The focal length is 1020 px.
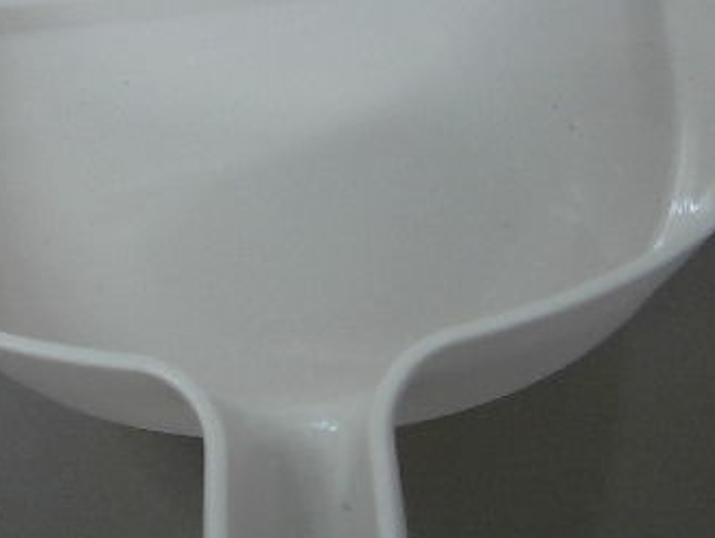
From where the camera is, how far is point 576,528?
27.9cm

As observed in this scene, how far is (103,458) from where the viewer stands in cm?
28.8

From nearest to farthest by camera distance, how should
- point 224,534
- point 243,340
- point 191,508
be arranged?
point 224,534 < point 243,340 < point 191,508

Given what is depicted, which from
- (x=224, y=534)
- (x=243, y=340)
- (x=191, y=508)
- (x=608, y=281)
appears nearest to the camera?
(x=224, y=534)

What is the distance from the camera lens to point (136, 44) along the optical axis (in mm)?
292

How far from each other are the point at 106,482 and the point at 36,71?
12.1 cm

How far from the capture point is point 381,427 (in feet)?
0.519

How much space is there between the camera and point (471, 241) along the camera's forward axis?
0.898ft

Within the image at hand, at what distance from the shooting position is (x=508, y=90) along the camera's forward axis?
287 mm

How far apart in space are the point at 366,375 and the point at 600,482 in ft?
0.242

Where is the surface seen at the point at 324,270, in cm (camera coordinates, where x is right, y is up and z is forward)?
(-0.9, 0.0, 27.0)

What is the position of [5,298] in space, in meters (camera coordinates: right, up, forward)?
(-0.091, -0.008, 0.257)

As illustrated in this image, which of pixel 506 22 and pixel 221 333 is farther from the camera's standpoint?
pixel 506 22

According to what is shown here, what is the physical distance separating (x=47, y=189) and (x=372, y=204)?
0.090 metres

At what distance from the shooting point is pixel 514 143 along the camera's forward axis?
0.283m

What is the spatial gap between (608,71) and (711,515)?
0.120 m

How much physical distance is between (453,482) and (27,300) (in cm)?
12.4

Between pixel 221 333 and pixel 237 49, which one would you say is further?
pixel 237 49

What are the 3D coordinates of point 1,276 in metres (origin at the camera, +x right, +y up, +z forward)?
(-0.093, -0.002, 0.259)

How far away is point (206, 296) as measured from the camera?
267 millimetres

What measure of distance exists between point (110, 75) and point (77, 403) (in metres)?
0.126

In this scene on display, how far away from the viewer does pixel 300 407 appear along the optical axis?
0.577 feet

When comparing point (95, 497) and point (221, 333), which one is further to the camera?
point (95, 497)
